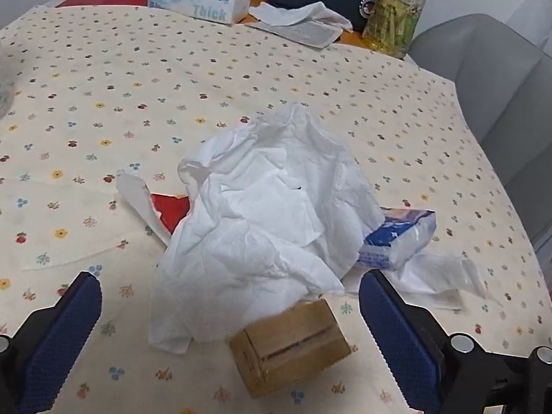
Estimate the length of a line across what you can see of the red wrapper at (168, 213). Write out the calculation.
Actual size ≈ 1.8 cm
Edge pixels: (167, 231), (170, 195)
Size in pixels = √((170 - 167)² + (231 - 195)²) = 36 px
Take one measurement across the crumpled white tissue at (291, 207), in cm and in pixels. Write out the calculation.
Actual size ≈ 9.9 cm
Edge pixels: (163, 256), (366, 179)
Size in pixels = √((366 - 163)² + (256 - 179)²) = 217 px
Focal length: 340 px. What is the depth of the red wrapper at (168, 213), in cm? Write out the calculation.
Distance = focal length × actual size / size in pixels = 340 × 1.8 / 36 = 17.0 cm
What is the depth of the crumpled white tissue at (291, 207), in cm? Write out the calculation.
Distance = focal length × actual size / size in pixels = 340 × 9.9 / 217 = 15.5 cm
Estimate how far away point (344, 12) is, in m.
0.541
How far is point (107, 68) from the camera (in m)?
0.323
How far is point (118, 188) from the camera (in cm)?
18.5
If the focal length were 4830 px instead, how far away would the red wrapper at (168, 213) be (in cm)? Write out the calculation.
Distance = focal length × actual size / size in pixels = 4830 × 1.8 / 36 = 241.5 cm
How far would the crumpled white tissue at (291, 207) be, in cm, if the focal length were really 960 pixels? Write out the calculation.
Distance = focal length × actual size / size in pixels = 960 × 9.9 / 217 = 43.8 cm
